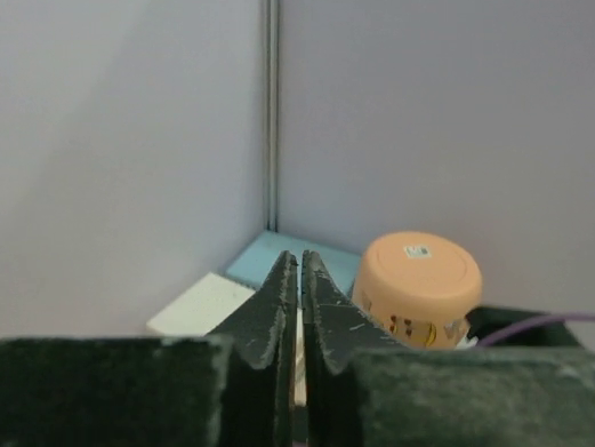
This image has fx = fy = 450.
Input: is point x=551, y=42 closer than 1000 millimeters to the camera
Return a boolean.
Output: true
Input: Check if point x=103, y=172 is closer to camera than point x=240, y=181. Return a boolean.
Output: true
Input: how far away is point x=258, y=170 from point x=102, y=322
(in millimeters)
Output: Around 468 millimeters.
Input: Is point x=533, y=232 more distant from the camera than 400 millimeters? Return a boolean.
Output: true
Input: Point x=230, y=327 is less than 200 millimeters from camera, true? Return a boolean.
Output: true
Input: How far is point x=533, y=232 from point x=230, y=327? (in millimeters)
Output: That's roughly 852 millimeters.
